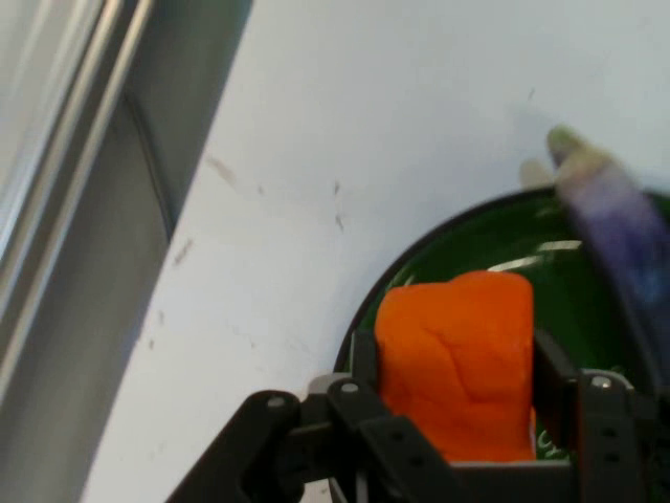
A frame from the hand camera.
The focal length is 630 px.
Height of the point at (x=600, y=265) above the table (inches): 1.7
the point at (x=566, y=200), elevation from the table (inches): 2.0
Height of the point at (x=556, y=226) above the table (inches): 0.8
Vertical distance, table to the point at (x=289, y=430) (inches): 7.8
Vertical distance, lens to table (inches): 12.7
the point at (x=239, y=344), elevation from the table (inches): 0.0
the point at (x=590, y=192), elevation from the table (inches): 2.2
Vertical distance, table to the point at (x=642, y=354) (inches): 1.6
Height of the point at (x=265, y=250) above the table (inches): 0.0
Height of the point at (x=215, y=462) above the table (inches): 8.6
